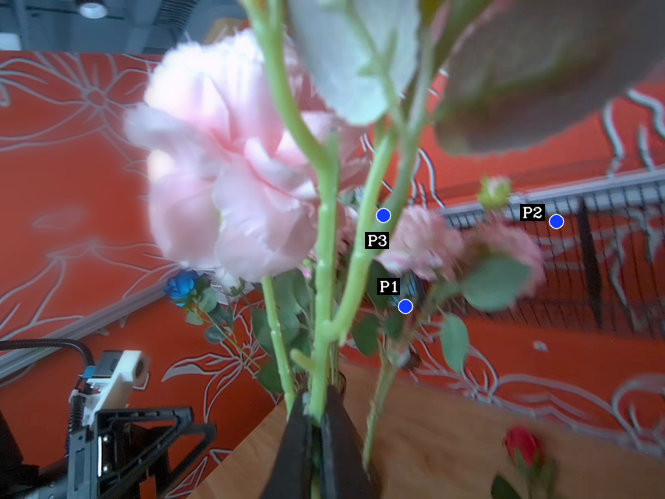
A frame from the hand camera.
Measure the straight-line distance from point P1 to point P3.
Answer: approx 19.2 cm
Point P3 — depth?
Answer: Depth: 7.1 cm.
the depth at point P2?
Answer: Depth: 43.7 cm.
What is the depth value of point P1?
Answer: 24.8 cm from the camera.
